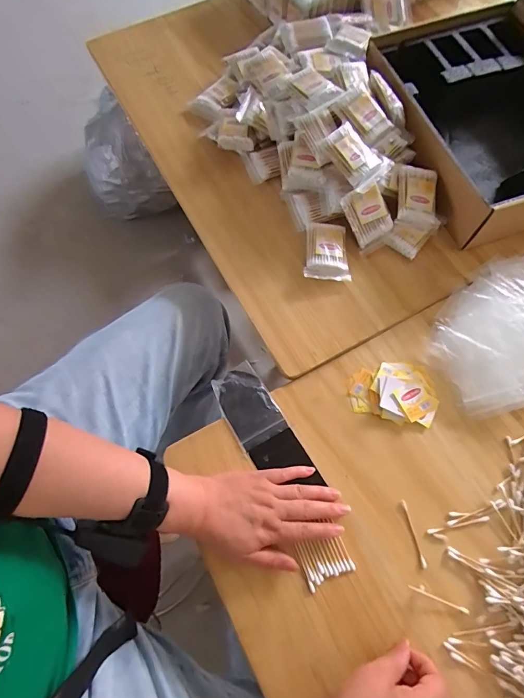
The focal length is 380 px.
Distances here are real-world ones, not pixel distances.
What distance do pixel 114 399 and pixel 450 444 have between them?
0.424 meters

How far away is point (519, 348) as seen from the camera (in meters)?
0.466

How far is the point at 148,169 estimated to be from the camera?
42.69 inches

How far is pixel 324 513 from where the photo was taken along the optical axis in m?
0.414

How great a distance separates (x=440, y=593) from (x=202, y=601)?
66.1 centimetres

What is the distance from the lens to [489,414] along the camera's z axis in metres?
0.458

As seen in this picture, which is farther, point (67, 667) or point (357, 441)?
point (357, 441)

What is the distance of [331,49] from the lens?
61.0cm

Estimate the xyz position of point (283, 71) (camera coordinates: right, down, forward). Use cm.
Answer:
(3.4, -43.2, 58.3)

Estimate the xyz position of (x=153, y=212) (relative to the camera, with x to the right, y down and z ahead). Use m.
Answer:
(-0.348, -0.436, 1.200)

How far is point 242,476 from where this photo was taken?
0.429 metres

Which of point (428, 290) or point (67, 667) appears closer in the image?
point (67, 667)

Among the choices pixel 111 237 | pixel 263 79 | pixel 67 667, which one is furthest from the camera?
pixel 111 237

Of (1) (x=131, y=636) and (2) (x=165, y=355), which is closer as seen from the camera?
(1) (x=131, y=636)

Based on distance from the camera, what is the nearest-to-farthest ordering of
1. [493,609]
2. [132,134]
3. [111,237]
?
[493,609] < [132,134] < [111,237]

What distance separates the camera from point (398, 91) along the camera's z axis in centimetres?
55.2

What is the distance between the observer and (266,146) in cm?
60.5

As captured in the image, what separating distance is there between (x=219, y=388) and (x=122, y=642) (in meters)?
0.291

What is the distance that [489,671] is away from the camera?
0.378 metres

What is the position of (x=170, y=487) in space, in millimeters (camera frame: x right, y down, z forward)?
(-90, 136, 371)

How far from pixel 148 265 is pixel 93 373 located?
0.828m

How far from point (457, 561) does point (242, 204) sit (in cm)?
55.0

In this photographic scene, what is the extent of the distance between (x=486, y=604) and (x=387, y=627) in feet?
0.350
